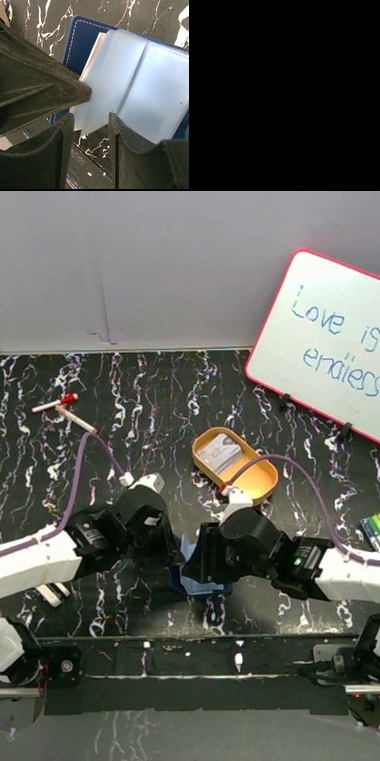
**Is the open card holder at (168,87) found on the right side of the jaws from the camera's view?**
Yep.

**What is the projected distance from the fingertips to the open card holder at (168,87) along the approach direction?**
~0.009 m.

